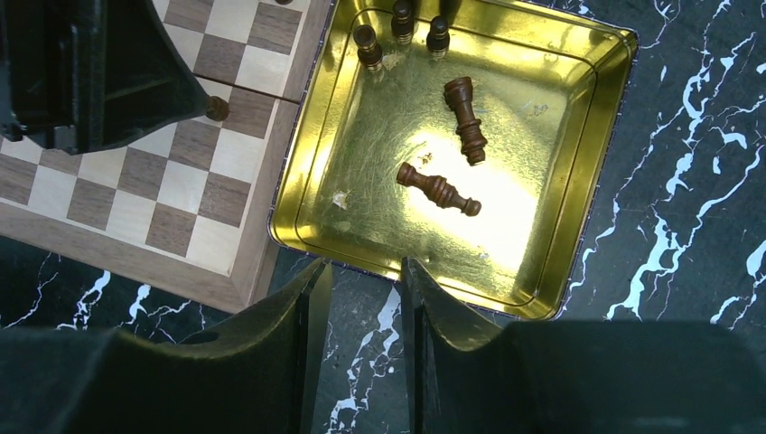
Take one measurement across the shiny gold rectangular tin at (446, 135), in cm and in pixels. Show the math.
Actual size ≈ 17.0 cm
Opposite edges: (308, 94), (596, 180)
Size in pixels = √((596 - 308)² + (180 - 94)²) = 301 px
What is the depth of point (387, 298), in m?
0.272
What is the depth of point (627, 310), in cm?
25.7
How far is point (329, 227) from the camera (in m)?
0.271
